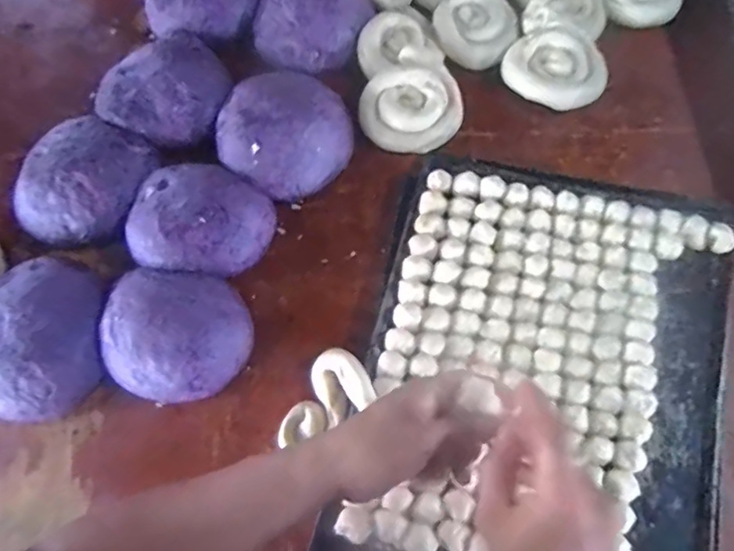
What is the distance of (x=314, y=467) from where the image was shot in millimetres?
351

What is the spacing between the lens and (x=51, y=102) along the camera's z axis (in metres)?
0.825

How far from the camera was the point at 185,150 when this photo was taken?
0.669 m

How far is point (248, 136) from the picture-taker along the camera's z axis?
617 millimetres

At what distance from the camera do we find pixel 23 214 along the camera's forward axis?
0.625 meters

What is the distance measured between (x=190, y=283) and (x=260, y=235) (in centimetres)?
9.3

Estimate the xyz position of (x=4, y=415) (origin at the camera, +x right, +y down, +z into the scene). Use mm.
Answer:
(-380, 146, 563)

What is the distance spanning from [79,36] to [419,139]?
538 mm

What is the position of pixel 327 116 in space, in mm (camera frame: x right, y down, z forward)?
(-46, -187, 633)

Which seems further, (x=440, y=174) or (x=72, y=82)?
(x=72, y=82)

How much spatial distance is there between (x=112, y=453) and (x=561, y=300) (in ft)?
1.613

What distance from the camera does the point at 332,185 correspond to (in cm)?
64.9

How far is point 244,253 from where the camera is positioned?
596mm

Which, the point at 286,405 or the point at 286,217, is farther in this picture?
the point at 286,217

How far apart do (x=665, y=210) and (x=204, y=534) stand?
1.711 ft

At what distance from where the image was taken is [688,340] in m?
0.526

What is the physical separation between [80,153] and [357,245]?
340 mm

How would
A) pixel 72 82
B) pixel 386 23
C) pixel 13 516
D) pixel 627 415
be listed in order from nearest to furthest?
pixel 627 415, pixel 13 516, pixel 386 23, pixel 72 82

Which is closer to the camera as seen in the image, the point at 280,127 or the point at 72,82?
the point at 280,127

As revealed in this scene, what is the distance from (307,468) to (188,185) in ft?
1.220

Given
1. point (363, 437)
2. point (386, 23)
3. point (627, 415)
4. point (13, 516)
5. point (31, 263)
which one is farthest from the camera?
point (386, 23)

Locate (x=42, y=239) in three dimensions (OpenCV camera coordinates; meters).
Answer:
(-0.381, -0.043, 0.632)

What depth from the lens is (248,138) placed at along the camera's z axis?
61.7 centimetres
